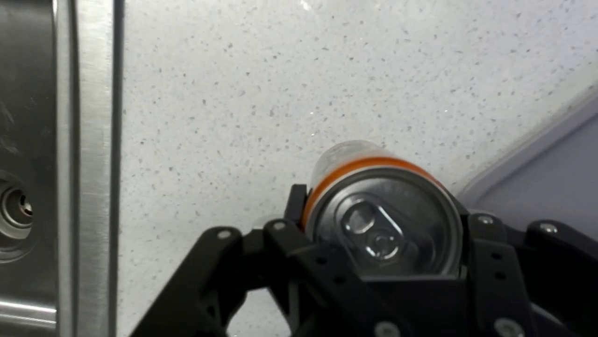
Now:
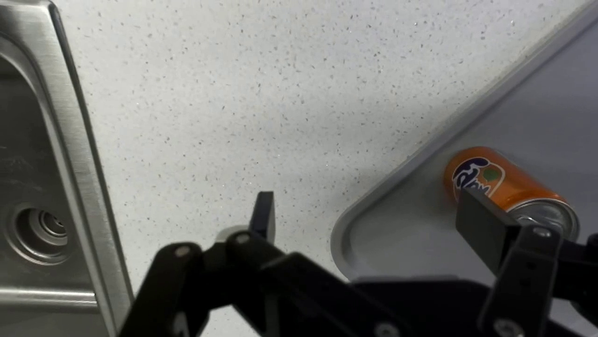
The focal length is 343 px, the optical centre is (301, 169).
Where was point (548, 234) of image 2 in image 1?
on the gripper
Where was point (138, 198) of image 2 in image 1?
[164, 150]
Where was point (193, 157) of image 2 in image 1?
[259, 95]
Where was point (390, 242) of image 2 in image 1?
hidden
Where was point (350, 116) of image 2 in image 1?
[491, 56]
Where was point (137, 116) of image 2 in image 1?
[191, 25]
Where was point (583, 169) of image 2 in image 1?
out of view
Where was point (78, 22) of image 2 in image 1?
out of view
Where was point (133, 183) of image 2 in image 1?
[162, 126]
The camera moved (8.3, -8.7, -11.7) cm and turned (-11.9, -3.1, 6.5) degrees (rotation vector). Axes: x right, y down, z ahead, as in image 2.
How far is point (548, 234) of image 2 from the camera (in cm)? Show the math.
Match in image 1: it moves with the camera, so can't triangulate
Depth by eye ≈ 11.5 cm
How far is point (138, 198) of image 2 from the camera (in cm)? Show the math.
Match in image 1: (164, 150)
Lens distortion: small
Corrected for the turn = (164, 150) rotated by (11.9, 3.1, -6.5) degrees = (176, 93)
Disparity in y = 93 - 198 = -105 px
Pixels from centre = 93 - 169 = -76 px
Depth = (focal length * move down - pixels from centre * move ahead) / disparity = (343 * (-8.7) - (-76) * (-11.7)) / (-105) = (-2984.1 - 889.2) / (-105) = -3873.3 / (-105) = 36.9 cm
